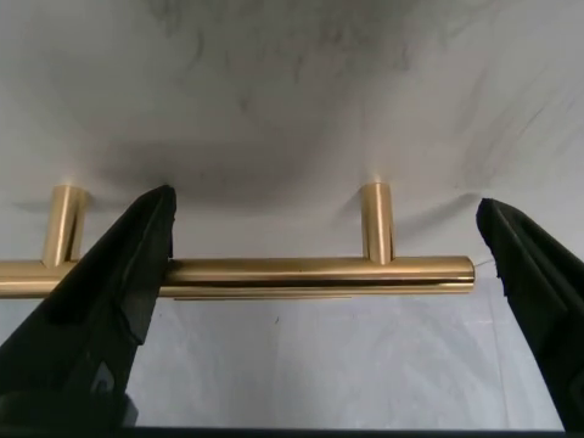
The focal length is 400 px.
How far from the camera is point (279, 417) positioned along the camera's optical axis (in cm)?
49.0

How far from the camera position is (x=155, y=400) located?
1.605ft

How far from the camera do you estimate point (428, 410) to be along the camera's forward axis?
1.641 feet

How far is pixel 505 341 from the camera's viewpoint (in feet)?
1.723

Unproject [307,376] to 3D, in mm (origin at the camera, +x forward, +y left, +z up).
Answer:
(503, -20, -200)

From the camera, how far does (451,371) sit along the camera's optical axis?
0.513 m

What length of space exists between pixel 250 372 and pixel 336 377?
0.110 meters

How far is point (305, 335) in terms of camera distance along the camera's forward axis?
51.6cm

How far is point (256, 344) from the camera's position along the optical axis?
0.511 metres

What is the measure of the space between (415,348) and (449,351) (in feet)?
0.152

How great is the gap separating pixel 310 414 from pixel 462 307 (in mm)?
247

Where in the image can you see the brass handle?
(279, 274)

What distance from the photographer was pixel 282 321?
520mm

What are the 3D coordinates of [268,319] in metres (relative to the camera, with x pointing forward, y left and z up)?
(0.521, 0.031, -0.131)

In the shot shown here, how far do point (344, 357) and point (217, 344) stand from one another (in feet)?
0.540
